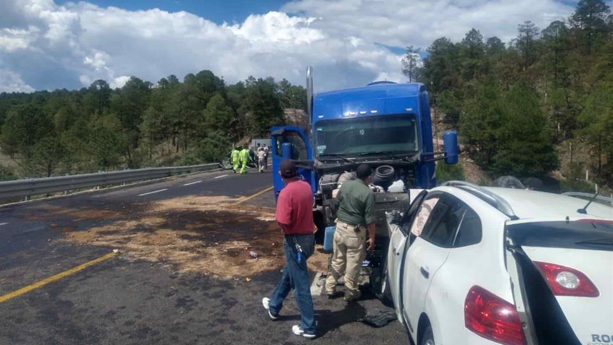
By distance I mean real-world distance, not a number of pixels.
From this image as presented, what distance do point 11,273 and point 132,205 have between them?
8080 mm

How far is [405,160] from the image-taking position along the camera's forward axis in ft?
31.9

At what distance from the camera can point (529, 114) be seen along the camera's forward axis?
67.8 m

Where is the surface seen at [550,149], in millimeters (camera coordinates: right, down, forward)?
(30604, -2905, 67188)

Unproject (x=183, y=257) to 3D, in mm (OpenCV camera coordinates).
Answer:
(-2038, 1409, 8844)

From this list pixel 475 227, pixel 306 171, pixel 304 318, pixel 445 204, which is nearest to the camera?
pixel 475 227

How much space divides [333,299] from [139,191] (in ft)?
50.5

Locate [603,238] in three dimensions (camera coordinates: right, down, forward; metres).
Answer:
(1.88, 0.41, 3.38)

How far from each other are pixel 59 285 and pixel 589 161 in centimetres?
6793

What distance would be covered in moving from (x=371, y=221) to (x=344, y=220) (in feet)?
1.10

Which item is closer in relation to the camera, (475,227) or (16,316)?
(475,227)

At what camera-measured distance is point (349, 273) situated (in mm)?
6531

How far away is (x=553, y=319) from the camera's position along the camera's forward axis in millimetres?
2883

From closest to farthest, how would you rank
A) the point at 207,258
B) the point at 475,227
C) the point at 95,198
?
1. the point at 475,227
2. the point at 207,258
3. the point at 95,198

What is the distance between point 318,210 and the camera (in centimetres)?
981

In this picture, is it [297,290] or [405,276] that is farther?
[297,290]

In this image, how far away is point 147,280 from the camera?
7.44m

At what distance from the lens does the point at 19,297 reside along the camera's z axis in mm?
6676

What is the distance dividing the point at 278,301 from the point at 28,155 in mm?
48551

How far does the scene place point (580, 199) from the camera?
179 inches

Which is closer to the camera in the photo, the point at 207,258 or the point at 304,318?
the point at 304,318

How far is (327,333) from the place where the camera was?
5633 mm

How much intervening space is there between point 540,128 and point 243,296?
69.1m
